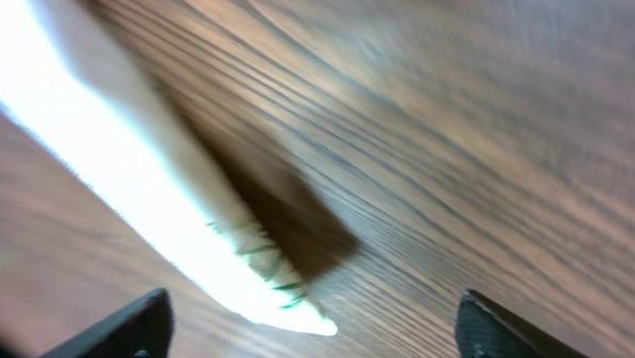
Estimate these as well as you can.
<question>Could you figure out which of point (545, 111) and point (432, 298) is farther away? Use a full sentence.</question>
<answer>Measured from the camera, the farther of point (545, 111) and point (432, 298) is point (432, 298).</answer>
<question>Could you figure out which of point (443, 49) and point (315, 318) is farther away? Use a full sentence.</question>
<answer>Measured from the camera, the farther of point (443, 49) and point (315, 318) is point (315, 318).</answer>
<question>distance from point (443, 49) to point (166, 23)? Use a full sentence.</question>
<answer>distance from point (443, 49) to point (166, 23) is roughly 112 millimeters</answer>
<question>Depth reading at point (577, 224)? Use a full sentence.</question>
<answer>The image puts point (577, 224) at a depth of 133 millimeters.</answer>
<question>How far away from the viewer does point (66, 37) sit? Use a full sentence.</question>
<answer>The z-distance from the camera to point (66, 37) is 139 millimeters.</answer>
